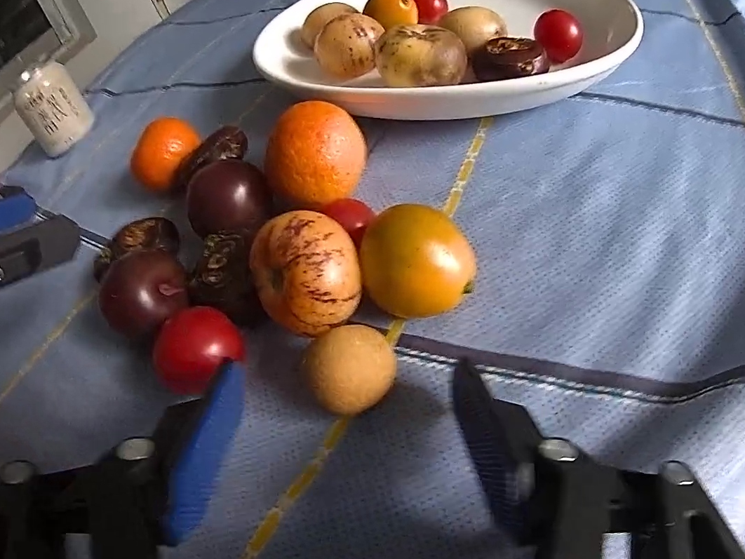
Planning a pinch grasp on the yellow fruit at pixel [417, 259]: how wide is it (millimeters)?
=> Looks like 36 millimeters.
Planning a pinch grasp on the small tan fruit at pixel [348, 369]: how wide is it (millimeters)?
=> Looks like 28 millimeters.
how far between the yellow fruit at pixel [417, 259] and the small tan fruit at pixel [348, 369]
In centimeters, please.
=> roughly 3.9 centimeters
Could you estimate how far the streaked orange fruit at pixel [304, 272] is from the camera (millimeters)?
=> Approximately 127 millimeters.
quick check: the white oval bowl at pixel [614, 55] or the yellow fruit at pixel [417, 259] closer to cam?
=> I'd say the yellow fruit.
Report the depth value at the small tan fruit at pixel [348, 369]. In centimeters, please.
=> I'd say 12.3 centimeters.
